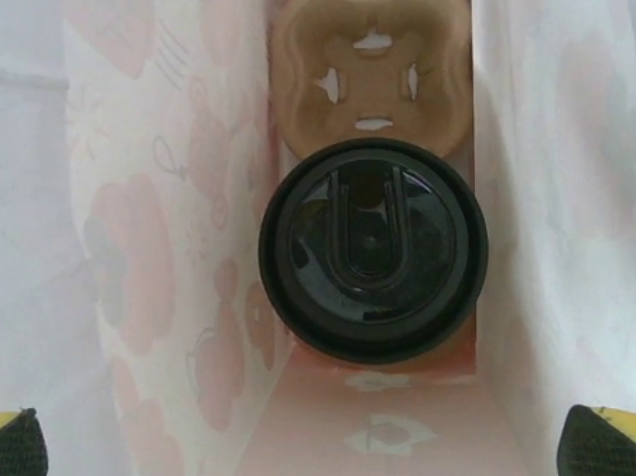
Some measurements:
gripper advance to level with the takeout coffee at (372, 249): 0.112 meters.
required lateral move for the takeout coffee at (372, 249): Right.
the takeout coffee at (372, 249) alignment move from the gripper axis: 0.027 meters right; 0.024 meters down.
